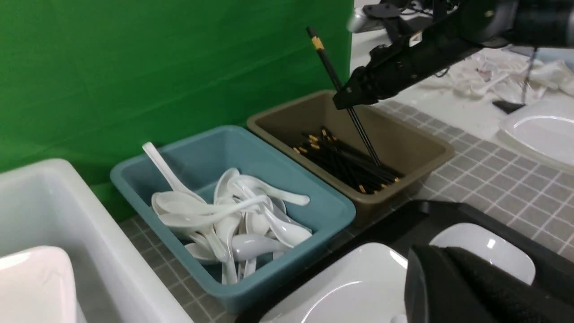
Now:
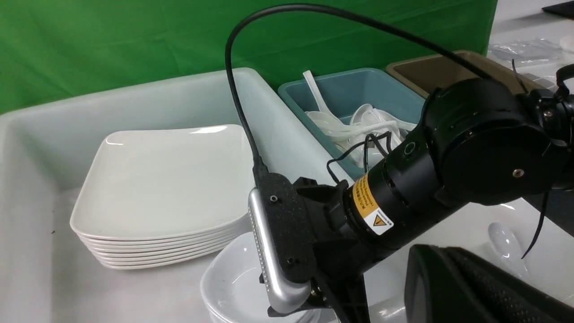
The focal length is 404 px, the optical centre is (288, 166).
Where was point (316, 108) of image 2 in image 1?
[168, 187]
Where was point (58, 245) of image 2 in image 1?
out of view
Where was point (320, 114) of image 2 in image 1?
[174, 194]
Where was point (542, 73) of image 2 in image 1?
[403, 100]
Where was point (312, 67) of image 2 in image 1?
[153, 138]
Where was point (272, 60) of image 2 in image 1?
[95, 139]
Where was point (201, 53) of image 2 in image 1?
out of view
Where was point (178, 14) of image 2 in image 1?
out of view
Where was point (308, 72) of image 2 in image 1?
[149, 144]
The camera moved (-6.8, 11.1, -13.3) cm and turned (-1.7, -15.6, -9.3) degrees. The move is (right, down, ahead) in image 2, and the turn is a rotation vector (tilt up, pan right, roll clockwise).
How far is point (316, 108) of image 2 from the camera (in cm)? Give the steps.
In image 1: (168, 187)
Lens distortion: small
With the camera's turn undone = (168, 187) rotated by (1.7, 15.6, 9.3) degrees = (280, 164)
Parallax in y = 164 − 108 = 56 px
Pixels from centre = 164 − 166 = -2 px
Depth = (focal length × move down − pixels from centre × move ahead) / parallax = (404 × 11.1 − (-2) × (-13.3)) / 56 = (4484.4 − 26.6) / 56 = 4457.8 / 56 = 79.6 cm
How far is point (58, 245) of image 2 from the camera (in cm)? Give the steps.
In image 1: out of view, so can't triangulate
Depth ≈ 59.8 cm
